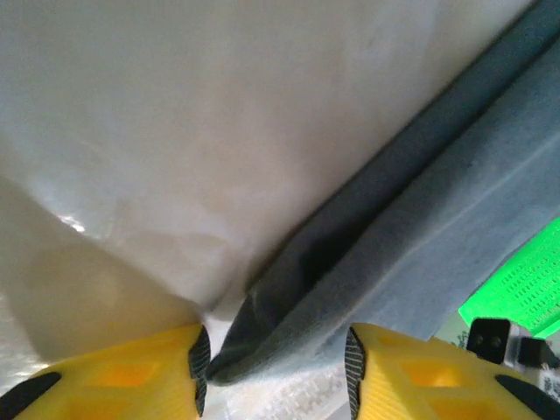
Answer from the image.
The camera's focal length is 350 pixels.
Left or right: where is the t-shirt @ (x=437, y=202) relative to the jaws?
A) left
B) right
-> B
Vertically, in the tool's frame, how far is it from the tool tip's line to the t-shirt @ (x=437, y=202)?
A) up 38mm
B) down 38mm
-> A
